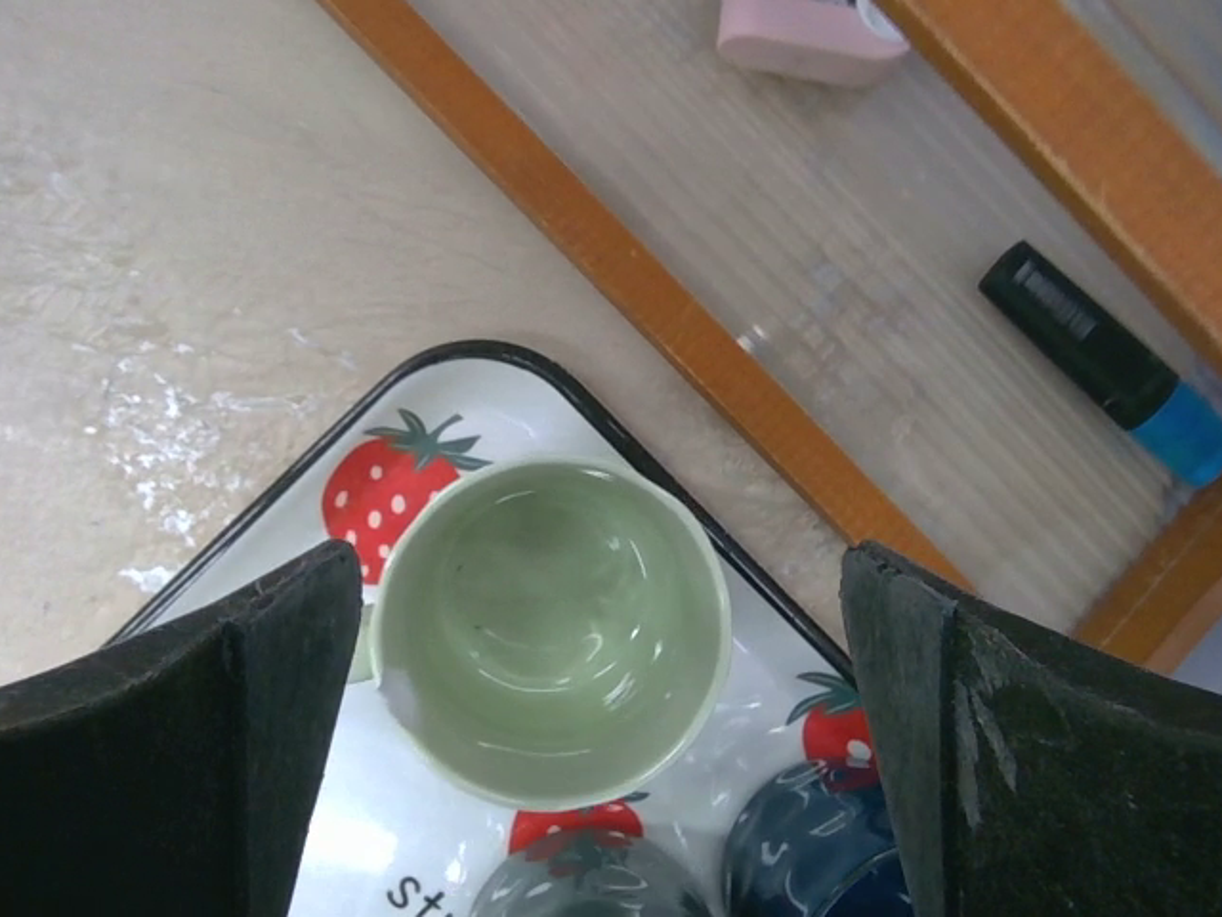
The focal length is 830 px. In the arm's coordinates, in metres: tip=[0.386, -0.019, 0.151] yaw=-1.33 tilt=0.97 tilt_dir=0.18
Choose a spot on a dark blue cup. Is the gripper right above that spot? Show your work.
Dark blue cup: pixel (810, 851)
Where the gripper would land: (569, 545)
Error right in the picture ≈ 0.067 m
Error up in the picture ≈ -0.085 m
Picture right, in the arm's axes = (cos(yaw), sin(yaw)) = (cos(-1.33), sin(-1.33)) = (0.238, -0.971)
Picture up, in the arm's axes = (-sin(yaw), cos(yaw)) = (0.971, 0.238)
Move = error right × picture right + error up × picture up = 0.067 × (0.238, -0.971) + (-0.085) × (0.971, 0.238) = (-0.067, -0.085) m
New position = tip + move = (0.386, -0.019) + (-0.067, -0.085) = (0.319, -0.104) m
Length of the move = √((-0.067)² + (-0.085)²) = 0.108 m
Lined up (within 0.02 m)? 0.108 ≥ 0.02, so no
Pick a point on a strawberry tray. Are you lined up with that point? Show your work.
Strawberry tray: pixel (478, 405)
Where the gripper would land: (569, 545)
Error right in the picture ≈ -0.032 m
Error up in the picture ≈ 0.047 m
Picture right, in the arm's axes = (cos(yaw), sin(yaw)) = (cos(-1.33), sin(-1.33)) = (0.238, -0.971)
Picture up, in the arm's axes = (-sin(yaw), cos(yaw)) = (0.971, 0.238)
Move = error right × picture right + error up × picture up = -0.032 × (0.238, -0.971) + 0.047 × (0.971, 0.238) = (0.038, 0.042) m
New position = tip + move = (0.386, -0.019) + (0.038, 0.042) = (0.424, 0.023) m
Length of the move = √(0.038² + 0.042²) = 0.057 m
Lined up (within 0.02 m)? 0.057 ≥ 0.02, so no
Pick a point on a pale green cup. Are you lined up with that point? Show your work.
Pale green cup: pixel (550, 612)
Where the gripper would land: (569, 545)
Error right in the picture ≈ -0.007 m
Error up in the picture ≈ -0.023 m
Picture right, in the arm's axes = (cos(yaw), sin(yaw)) = (cos(-1.33), sin(-1.33)) = (0.238, -0.971)
Picture up, in the arm's axes = (-sin(yaw), cos(yaw)) = (0.971, 0.238)
Move = error right × picture right + error up × picture up = -0.007 × (0.238, -0.971) + (-0.023) × (0.971, 0.238) = (-0.024, 0.001) m
New position = tip + move = (0.386, -0.019) + (-0.024, 0.001) = (0.362, -0.018) m
Length of the move = √((-0.024)² + 0.001²) = 0.024 m
Lined up (within 0.02 m)? 0.024 ≥ 0.02, so no
